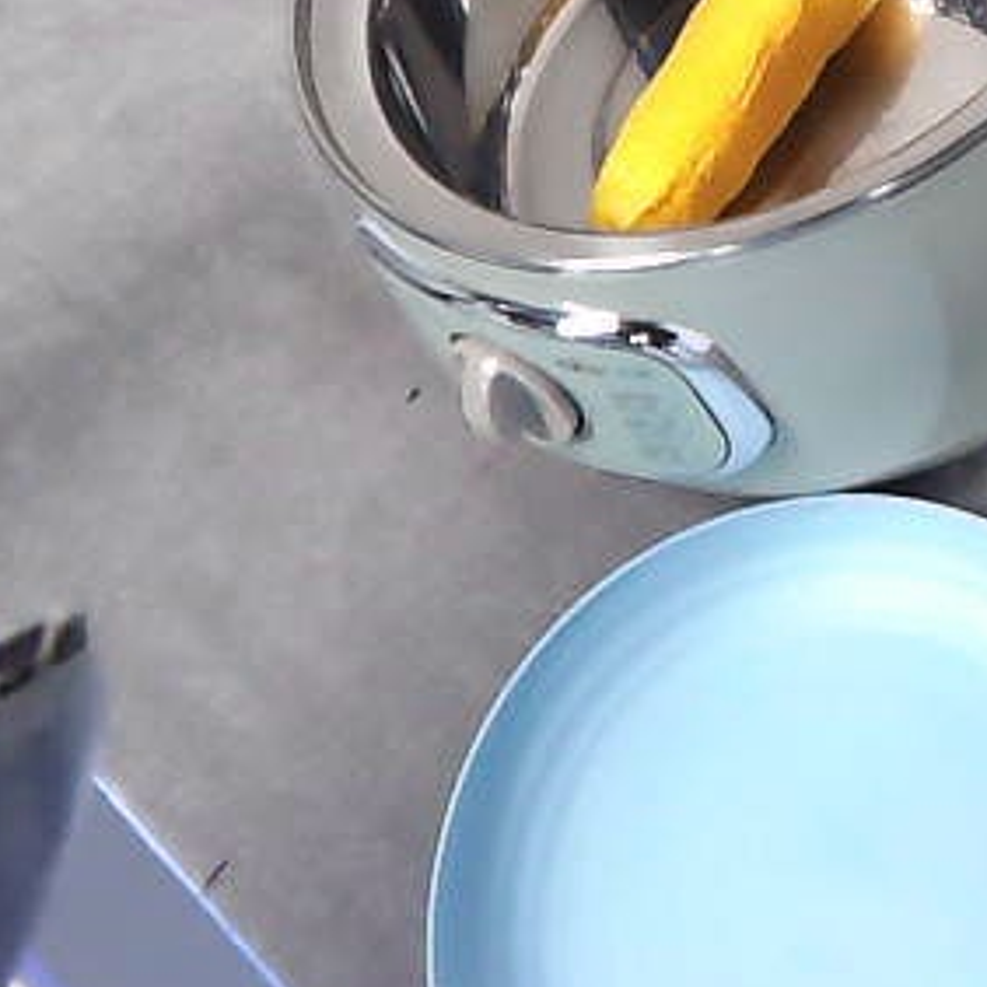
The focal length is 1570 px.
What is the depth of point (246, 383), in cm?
55.5
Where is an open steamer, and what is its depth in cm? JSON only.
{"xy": [911, 341], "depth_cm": 37.5}
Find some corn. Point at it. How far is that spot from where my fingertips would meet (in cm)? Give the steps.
Where the fingertips would meet: at (656, 657), depth ≈ 13.4 cm
Corn: at (743, 50), depth ≈ 43.4 cm
Ahead = object depth − fingertip depth = 43.4 − 13.4 = 30.0 cm
Right of the fingertips ≈ 2.4 cm
Down from the fingertips ≈ -10.9 cm
Distance = √(ahead² + right² + down²) = √(30.0² + 2.4² + (-10.9)²) = 32.0 cm
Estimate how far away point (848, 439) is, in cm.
40.4
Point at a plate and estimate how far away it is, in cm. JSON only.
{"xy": [565, 922], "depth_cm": 41.1}
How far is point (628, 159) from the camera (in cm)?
42.9
